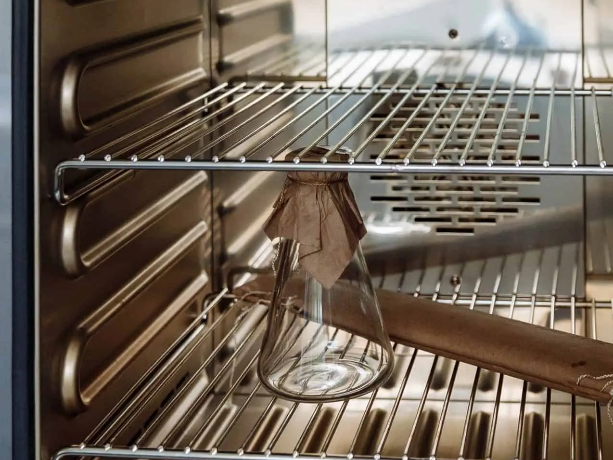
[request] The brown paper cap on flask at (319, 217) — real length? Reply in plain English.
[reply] Around 85 mm long.
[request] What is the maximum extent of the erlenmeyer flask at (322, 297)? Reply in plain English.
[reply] I'd say 142 mm.
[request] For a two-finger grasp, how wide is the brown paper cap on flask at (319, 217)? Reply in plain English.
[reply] Close to 59 mm.
